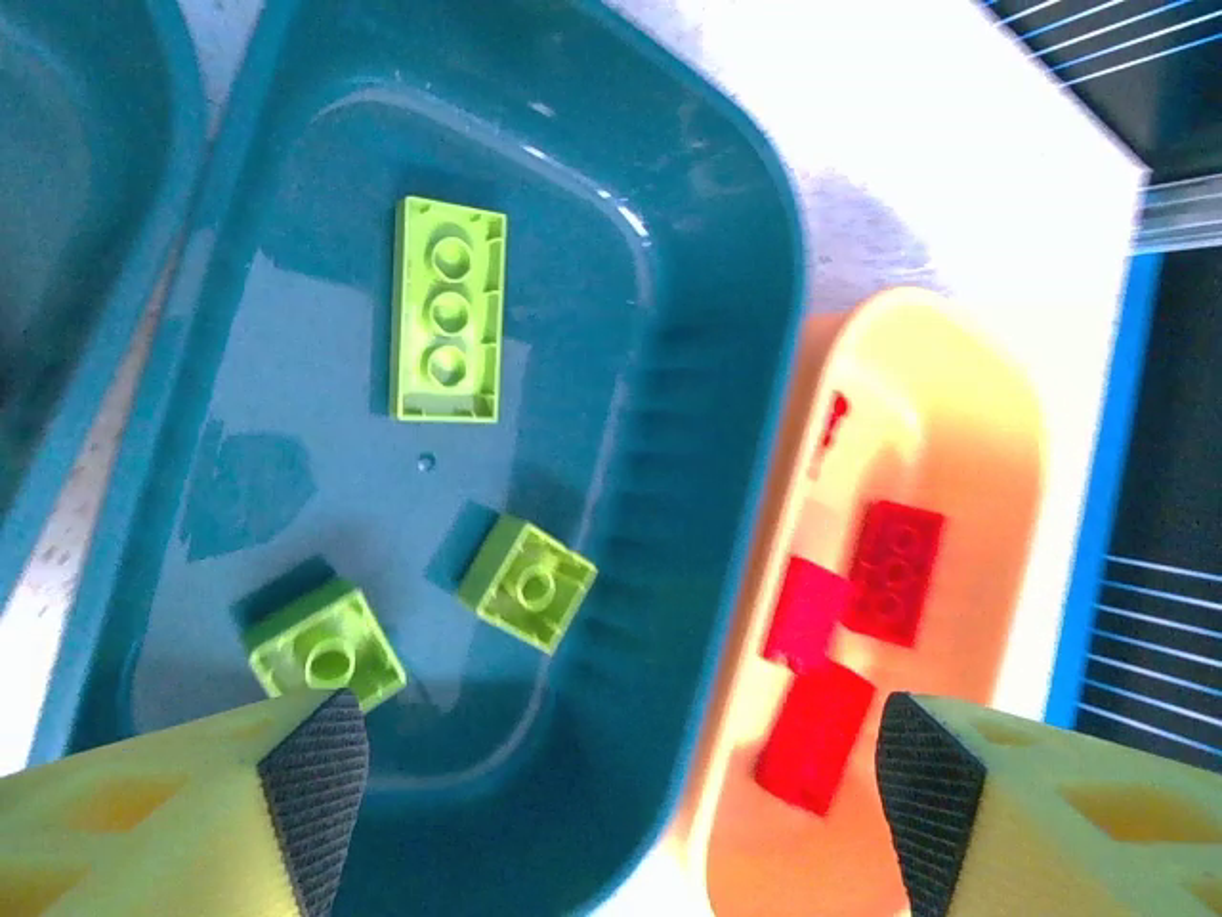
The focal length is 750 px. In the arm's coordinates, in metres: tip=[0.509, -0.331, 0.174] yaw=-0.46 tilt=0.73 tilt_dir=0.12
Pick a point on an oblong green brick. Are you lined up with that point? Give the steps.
Oblong green brick: at (453, 308)
Spot straight below the gripper: (307, 533)
Offset right in the image: about 0.042 m
Offset up in the image: about 0.066 m
Image right, in the arm's axes = (cos(yaw), sin(yaw)) = (cos(-0.46), sin(-0.46)) = (0.896, -0.444)
Image up, in the arm's axes = (-sin(yaw), cos(yaw)) = (0.444, 0.896)
Move = offset right * image right + offset up * image up = 0.042 * (0.896, -0.444) + 0.066 * (0.444, 0.896) = (0.067, 0.040) m
New position = tip + move = (0.509, -0.331) + (0.067, 0.040) = (0.576, -0.291) m
Distance to move = sqrt(0.067^2 + 0.040^2) = 0.078 m
Lined up (within 0.02 m)? 0.078 >= 0.02, so no
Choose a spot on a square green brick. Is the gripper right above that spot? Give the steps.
Square green brick: at (531, 583)
Spot straight below the gripper: (307, 533)
Offset right in the image: about 0.065 m
Offset up in the image: about -0.023 m
Image right, in the arm's axes = (cos(yaw), sin(yaw)) = (cos(-0.46), sin(-0.46)) = (0.896, -0.444)
Image up, in the arm's axes = (-sin(yaw), cos(yaw)) = (0.444, 0.896)
Move = offset right * image right + offset up * image up = 0.065 * (0.896, -0.444) + (-0.023) * (0.444, 0.896) = (0.048, -0.049) m
New position = tip + move = (0.509, -0.331) + (0.048, -0.049) = (0.557, -0.380) m
Distance to move = sqrt(0.048^2 + (-0.049)^2) = 0.069 m
Lined up (within 0.02 m)? 0.069 >= 0.02, so no
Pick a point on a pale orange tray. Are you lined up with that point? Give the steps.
Pale orange tray: at (965, 365)
Spot straight below the gripper: (307, 533)
Offset right in the image: about 0.261 m
Offset up in the image: about 0.050 m
Image right, in the arm's axes = (cos(yaw), sin(yaw)) = (cos(-0.46), sin(-0.46)) = (0.896, -0.444)
Image up, in the arm's axes = (-sin(yaw), cos(yaw)) = (0.444, 0.896)
Move = offset right * image right + offset up * image up = 0.261 * (0.896, -0.444) + 0.050 * (0.444, 0.896) = (0.256, -0.071) m
New position = tip + move = (0.509, -0.331) + (0.256, -0.071) = (0.765, -0.402) m
Distance to move = sqrt(0.256^2 + (-0.071)^2) = 0.266 m
Lined up (within 0.02 m)? 0.266 >= 0.02, so no
